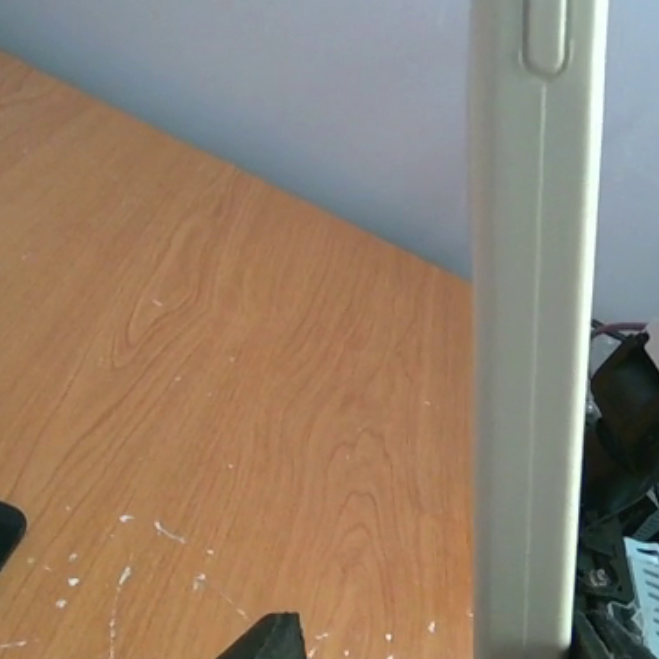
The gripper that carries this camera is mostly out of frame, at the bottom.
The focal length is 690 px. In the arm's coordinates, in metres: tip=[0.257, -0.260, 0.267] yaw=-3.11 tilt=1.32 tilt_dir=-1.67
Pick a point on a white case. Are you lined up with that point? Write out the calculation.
White case: pixel (538, 34)
Where the gripper would land, going straight down: (435, 656)
Gap right in the picture ≈ -0.023 m (measured in the arm's xy plane; from this camera angle, the point appears right of the landing spot)
Gap up in the picture ≈ 0.025 m
Picture right, in the arm's axes = (cos(yaw), sin(yaw)) = (cos(-3.11), sin(-3.11)) = (-1.000, -0.032)
Picture up, in the arm's axes = (-sin(yaw), cos(yaw)) = (0.032, -1.000)
Move = gap right × picture right + gap up × picture up = -0.023 × (-1.000, -0.032) + 0.025 × (0.032, -1.000) = (0.024, -0.024) m
New position = tip + move = (0.257, -0.260) + (0.024, -0.024) = (0.281, -0.284) m
Length of the move = √(0.024² + (-0.024)²) = 0.034 m
Lined up (within 0.02 m)? 0.034 ≥ 0.02, so no
